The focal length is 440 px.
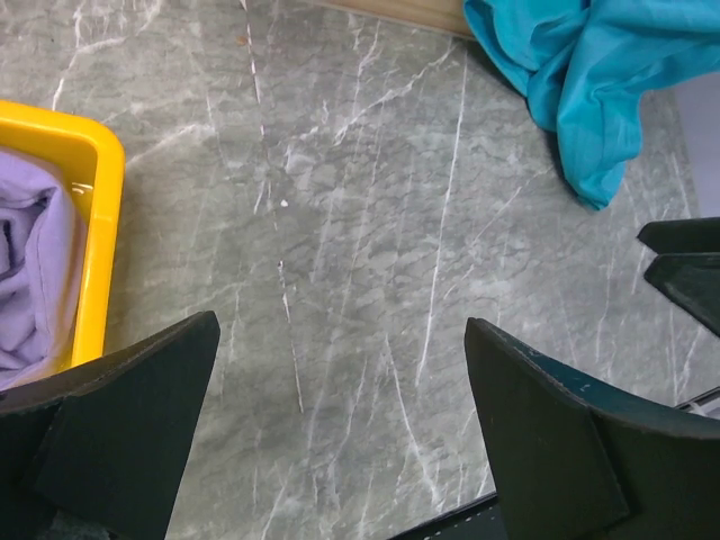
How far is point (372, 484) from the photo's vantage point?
32.3 cm

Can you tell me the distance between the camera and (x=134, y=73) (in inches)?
11.16

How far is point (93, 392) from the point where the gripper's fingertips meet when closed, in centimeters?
8.1

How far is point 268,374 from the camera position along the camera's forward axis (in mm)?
298

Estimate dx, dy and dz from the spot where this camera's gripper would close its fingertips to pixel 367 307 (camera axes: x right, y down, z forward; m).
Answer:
(0.013, 0.009, 0.190)

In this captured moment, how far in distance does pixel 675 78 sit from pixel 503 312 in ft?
0.88

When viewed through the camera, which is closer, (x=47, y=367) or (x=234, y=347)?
(x=47, y=367)

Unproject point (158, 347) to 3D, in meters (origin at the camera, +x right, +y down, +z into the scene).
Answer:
(-0.050, 0.018, 0.108)

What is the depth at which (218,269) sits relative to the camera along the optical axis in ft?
0.96

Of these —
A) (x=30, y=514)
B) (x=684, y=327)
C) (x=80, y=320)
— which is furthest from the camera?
(x=684, y=327)

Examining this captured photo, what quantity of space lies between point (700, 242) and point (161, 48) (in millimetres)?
355

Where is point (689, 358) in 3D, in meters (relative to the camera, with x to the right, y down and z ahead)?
(0.406, 0.105, 0.535)

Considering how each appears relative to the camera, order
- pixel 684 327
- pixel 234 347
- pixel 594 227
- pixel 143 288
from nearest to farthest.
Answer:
pixel 143 288 → pixel 234 347 → pixel 594 227 → pixel 684 327

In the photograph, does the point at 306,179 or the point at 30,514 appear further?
the point at 306,179

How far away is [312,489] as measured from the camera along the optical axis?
0.30 metres

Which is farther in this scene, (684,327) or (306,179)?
(684,327)

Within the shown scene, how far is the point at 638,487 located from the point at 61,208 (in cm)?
22.3

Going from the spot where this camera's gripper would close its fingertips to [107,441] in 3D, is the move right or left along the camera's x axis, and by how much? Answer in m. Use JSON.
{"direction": "left", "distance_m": 0.043}

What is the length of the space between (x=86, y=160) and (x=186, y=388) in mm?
163

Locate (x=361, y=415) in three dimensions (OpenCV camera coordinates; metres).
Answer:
(0.002, 0.106, 0.325)

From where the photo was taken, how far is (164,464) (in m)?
0.11

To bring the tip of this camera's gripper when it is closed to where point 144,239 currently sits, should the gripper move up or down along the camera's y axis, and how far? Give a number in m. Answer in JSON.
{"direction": "up", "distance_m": 0.039}

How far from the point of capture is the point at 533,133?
455mm

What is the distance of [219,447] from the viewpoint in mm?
278

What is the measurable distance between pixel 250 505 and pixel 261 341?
0.345 feet

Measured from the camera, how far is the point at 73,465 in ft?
0.25

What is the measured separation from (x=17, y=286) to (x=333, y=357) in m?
0.19
